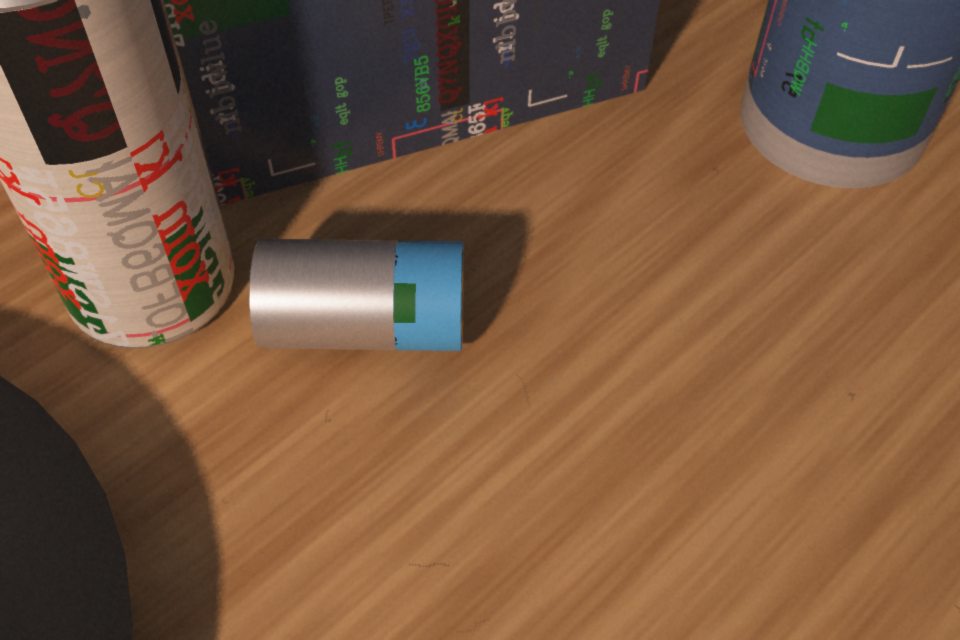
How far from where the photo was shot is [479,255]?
1.163 ft

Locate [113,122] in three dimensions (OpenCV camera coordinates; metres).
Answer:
(-0.088, -0.047, 0.258)

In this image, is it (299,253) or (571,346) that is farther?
(571,346)

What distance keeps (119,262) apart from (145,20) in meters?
0.07

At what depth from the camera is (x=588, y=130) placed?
38.9 centimetres

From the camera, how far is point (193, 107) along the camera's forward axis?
1.081 feet

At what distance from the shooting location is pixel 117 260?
0.29m

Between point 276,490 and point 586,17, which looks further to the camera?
point 586,17

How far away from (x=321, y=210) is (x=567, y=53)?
100 mm

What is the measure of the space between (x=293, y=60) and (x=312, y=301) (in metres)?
0.08

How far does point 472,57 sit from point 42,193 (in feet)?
0.48

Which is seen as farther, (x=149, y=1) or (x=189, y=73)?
(x=189, y=73)

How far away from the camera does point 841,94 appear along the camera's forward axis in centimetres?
34.2

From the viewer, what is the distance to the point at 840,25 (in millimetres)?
325

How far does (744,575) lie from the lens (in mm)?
290

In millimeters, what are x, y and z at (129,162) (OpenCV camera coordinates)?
(-88, -39, 269)

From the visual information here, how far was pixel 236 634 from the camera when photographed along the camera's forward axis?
28.0cm
